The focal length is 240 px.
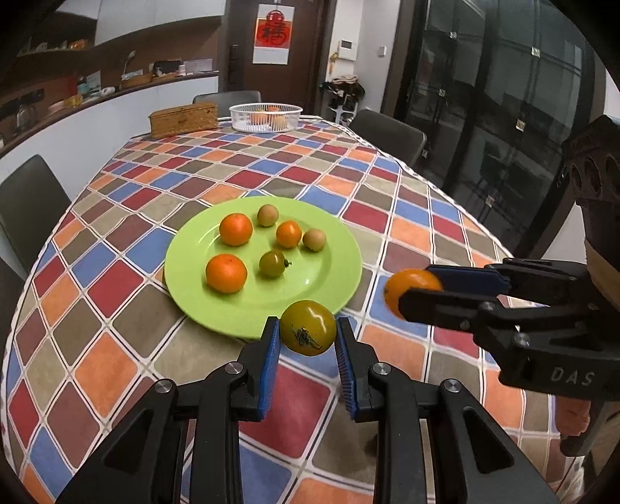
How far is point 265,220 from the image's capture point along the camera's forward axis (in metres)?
0.299

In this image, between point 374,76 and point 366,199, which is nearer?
point 366,199

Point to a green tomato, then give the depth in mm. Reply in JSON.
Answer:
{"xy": [272, 264], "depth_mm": 239}

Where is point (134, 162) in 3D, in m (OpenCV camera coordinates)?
(-0.482, -0.283, 0.491)

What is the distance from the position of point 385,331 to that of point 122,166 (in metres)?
0.729

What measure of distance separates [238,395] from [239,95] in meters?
1.328

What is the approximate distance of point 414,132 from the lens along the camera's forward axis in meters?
0.590

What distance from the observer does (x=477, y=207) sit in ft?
3.800

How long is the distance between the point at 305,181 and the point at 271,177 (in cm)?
6.6

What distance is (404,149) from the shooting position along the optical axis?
2.035ft

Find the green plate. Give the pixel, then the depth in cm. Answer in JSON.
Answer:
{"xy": [329, 279], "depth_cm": 24.8}

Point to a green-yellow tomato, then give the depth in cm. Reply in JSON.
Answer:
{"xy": [308, 327], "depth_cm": 10.8}

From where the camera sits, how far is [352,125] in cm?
81.7

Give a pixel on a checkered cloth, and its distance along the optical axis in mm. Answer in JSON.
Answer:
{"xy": [116, 368], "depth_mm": 153}

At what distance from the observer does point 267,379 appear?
0.080 metres

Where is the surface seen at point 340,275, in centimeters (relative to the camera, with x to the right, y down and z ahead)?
(3.4, 1.2, 25.0)

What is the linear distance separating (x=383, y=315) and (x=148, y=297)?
25.4 cm

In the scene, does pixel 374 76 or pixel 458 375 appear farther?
pixel 374 76

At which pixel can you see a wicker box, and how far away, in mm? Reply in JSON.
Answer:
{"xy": [183, 119], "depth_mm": 644}

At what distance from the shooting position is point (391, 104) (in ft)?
4.972

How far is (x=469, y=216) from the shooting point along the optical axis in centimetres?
43.6

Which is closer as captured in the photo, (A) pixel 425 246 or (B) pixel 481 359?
(B) pixel 481 359
